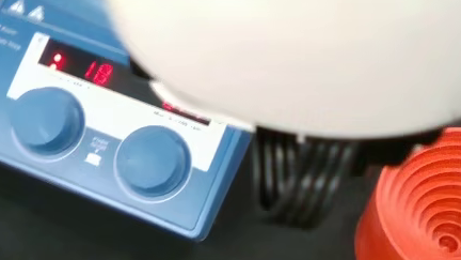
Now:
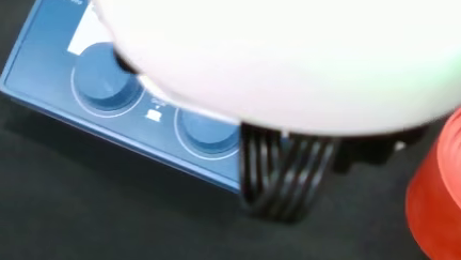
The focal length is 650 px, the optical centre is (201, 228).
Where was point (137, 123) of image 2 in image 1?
[77, 167]
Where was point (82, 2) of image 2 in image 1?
[21, 47]
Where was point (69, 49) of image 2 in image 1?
[9, 94]
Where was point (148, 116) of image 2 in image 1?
[88, 160]
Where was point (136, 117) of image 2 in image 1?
[75, 161]
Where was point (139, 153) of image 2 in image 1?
[82, 197]
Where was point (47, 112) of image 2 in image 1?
out of view
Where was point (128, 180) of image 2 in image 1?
[73, 223]
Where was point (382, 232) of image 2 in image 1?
out of view
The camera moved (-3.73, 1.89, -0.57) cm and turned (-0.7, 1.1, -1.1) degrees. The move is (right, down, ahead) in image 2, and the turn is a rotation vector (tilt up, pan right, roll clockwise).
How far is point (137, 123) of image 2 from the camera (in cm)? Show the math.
Match in image 1: (77, 167)
Lens distortion: small
Without the rotation = (77, 167) rotated by (0.7, -1.1, 1.1) degrees = (65, 156)
Shift in x = 65 - 137 = -72 px
Pixels from centre = 65 - 201 = -136 px
Depth = (focal length × move right - pixels from centre × move ahead) / shift = (650 × (-3.73) - (-136) × (-0.57)) / (-72) = (-2424.5 - 77.52) / (-72) = -2502.02 / (-72) = 34.8 cm
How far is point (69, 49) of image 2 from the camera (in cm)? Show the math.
Match in image 1: (9, 94)
Lens distortion: small
Without the rotation = (9, 94) rotated by (0.7, -1.1, 1.1) degrees = (-2, 81)
Shift in x = -2 - 69 = -71 px
Pixels from centre = -2 - 201 = -203 px
Depth = (focal length × move right - pixels from centre × move ahead) / shift = (650 × (-3.73) - (-203) × (-0.57)) / (-71) = (-2424.5 - 115.71) / (-71) = -2540.21 / (-71) = 35.8 cm
